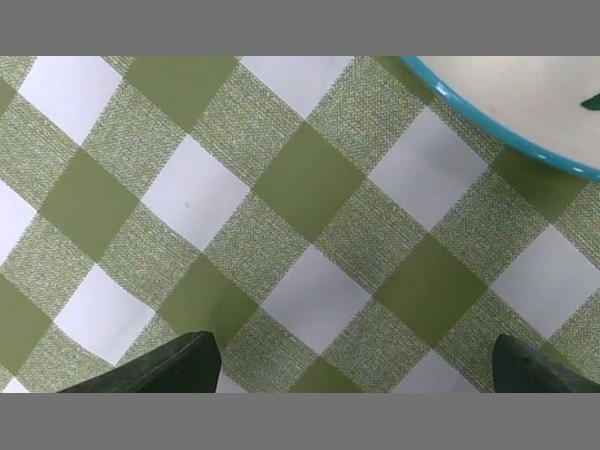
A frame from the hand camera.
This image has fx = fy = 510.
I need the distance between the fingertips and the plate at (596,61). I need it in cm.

9.8

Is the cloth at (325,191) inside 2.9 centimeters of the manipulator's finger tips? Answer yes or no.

no

